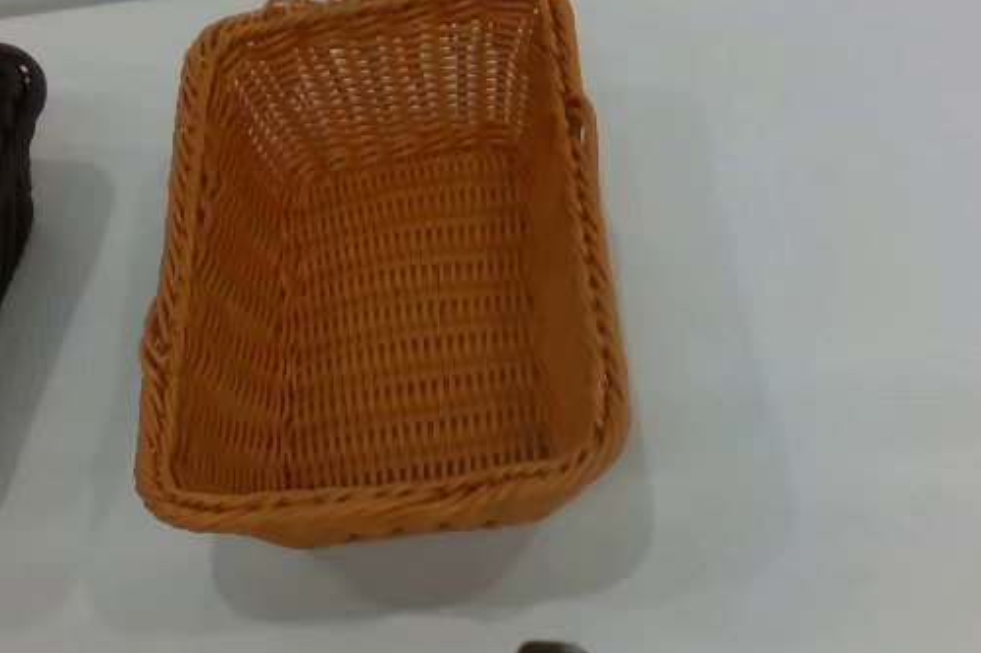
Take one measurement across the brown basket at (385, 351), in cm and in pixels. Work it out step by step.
True size ≈ 19.7 cm
Edge pixels: (163, 257), (609, 257)
Size in the image = 609 - 163 = 446 px
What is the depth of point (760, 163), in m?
0.620
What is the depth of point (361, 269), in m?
0.617
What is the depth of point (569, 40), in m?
0.565
